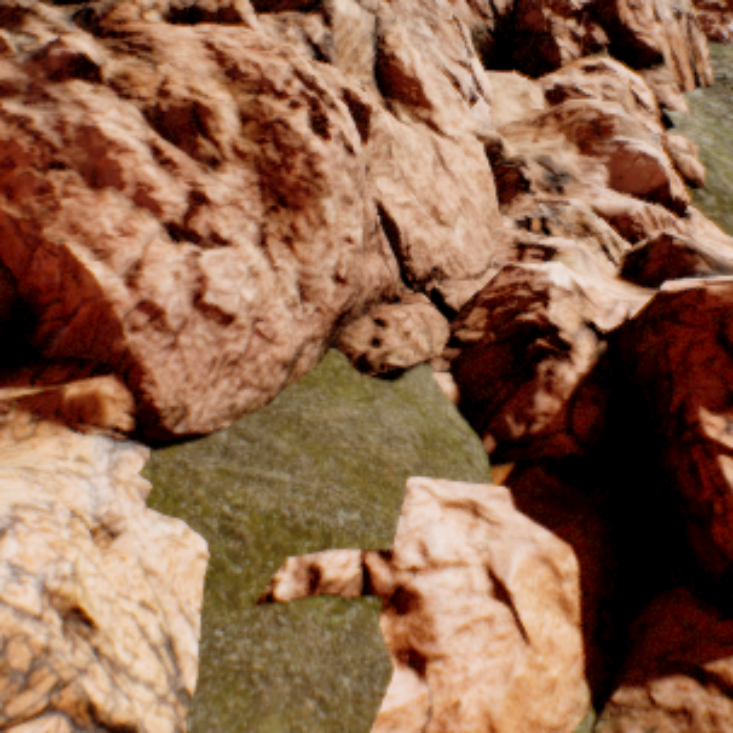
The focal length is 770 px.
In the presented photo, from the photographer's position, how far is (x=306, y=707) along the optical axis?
374 inches

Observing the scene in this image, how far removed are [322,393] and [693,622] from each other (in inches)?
250

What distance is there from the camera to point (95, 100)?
42.7ft

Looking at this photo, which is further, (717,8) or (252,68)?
(717,8)

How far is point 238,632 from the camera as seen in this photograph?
9931 mm

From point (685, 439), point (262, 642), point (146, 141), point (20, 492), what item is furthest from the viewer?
point (146, 141)

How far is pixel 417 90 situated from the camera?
738 inches

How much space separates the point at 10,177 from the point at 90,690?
804 centimetres

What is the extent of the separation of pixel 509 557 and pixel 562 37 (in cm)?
3155

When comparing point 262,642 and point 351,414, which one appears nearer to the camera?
point 262,642

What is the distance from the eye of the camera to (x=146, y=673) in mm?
8741

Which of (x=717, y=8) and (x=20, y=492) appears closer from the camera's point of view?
(x=20, y=492)

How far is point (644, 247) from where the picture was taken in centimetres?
2056

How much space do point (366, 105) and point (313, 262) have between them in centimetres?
476

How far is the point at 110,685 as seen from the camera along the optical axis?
7.85 meters

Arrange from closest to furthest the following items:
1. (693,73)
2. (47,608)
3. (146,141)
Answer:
1. (47,608)
2. (146,141)
3. (693,73)

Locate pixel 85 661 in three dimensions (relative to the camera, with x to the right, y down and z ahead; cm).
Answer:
(-236, 248, 776)

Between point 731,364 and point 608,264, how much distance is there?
907 centimetres

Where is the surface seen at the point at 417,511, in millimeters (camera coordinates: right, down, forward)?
(803, 1958, 11418)

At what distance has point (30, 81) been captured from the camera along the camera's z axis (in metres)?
13.2

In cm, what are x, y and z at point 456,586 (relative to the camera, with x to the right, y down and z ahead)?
(125, 276, 1056)

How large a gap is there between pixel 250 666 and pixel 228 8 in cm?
1211

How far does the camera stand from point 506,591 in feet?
34.9
